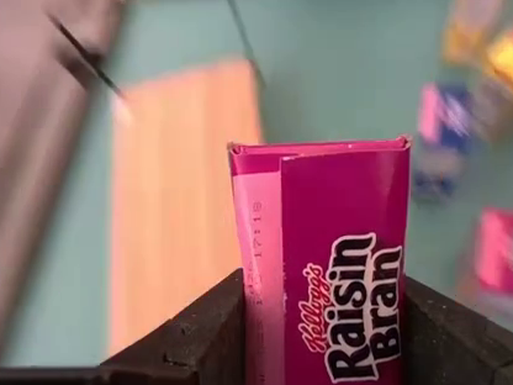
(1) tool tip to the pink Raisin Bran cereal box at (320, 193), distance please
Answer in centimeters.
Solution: 4 centimetres
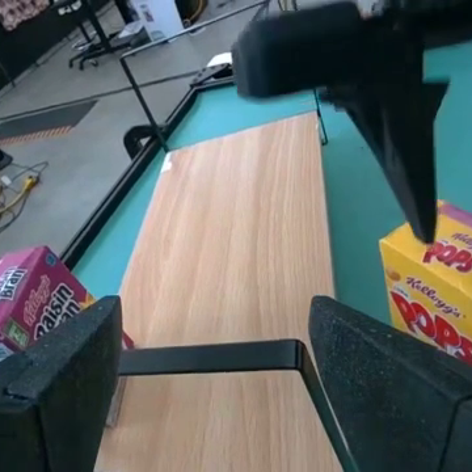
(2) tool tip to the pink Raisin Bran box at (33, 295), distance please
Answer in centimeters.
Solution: 18 centimetres
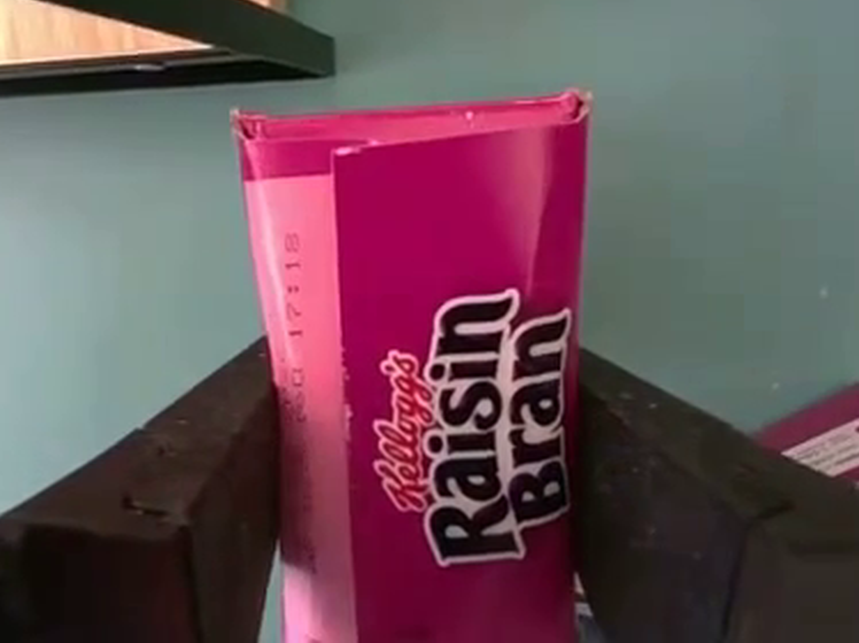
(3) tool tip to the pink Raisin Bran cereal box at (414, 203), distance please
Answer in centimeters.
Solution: 4 centimetres
